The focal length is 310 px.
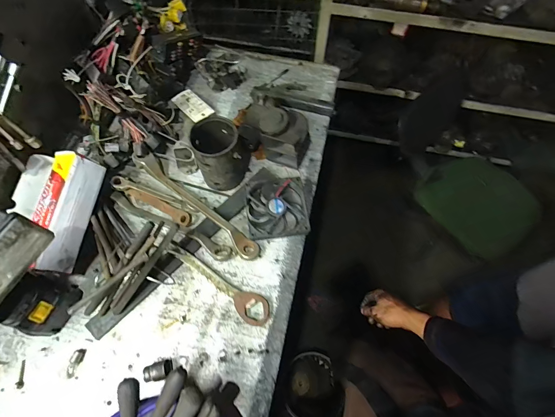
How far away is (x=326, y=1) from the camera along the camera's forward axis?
3.706 feet

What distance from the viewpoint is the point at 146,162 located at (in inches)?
25.91

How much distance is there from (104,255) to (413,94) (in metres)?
1.36

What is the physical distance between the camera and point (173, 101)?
0.75 metres

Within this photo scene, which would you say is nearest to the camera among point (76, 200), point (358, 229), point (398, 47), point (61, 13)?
point (76, 200)

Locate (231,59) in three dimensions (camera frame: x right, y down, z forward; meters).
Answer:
(-0.118, -0.381, 0.804)

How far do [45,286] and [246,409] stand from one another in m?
0.38

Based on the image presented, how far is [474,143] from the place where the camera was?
6.083ft

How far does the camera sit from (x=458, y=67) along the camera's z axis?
1.33 metres

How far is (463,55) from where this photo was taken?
1.47m

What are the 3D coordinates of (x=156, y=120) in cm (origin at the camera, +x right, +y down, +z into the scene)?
(-25.9, -18.7, 67.0)

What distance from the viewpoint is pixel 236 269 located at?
602 mm

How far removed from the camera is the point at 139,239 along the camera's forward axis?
501mm

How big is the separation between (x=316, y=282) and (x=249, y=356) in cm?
85.7

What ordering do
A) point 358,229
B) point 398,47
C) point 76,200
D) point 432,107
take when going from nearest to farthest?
point 76,200 < point 398,47 < point 432,107 < point 358,229

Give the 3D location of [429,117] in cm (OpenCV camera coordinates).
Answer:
(73.2, -44.0, 151.5)

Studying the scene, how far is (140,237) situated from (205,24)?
1.46 metres

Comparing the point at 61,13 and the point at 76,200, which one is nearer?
the point at 76,200

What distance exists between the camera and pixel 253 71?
833mm

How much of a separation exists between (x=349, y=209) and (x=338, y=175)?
20.4cm

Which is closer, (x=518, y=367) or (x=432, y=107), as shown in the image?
(x=518, y=367)

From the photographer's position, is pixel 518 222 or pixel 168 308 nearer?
pixel 168 308

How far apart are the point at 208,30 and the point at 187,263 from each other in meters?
1.45
